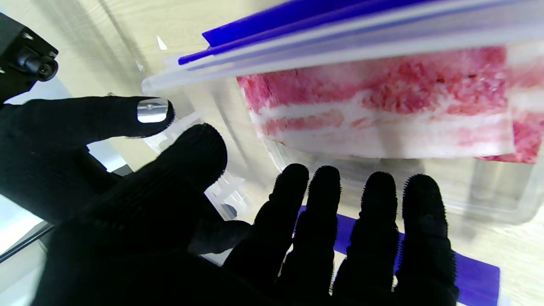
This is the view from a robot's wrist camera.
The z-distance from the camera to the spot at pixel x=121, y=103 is 0.120 metres.
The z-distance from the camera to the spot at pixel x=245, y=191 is 0.285 metres.
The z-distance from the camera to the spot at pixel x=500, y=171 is 0.114 metres.
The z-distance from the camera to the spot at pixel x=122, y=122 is 0.120 metres.
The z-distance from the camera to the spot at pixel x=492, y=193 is 0.124 metres.
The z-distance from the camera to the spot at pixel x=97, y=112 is 0.119 metres.
